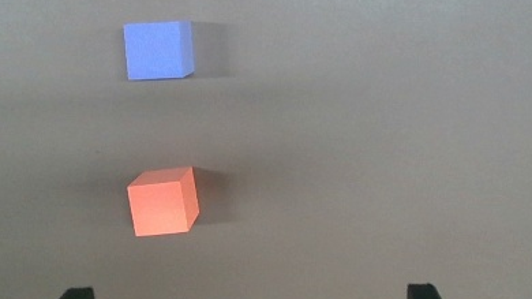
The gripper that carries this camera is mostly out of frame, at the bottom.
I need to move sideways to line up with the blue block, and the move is 0.12m to the left.
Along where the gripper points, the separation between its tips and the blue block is 0.41m.
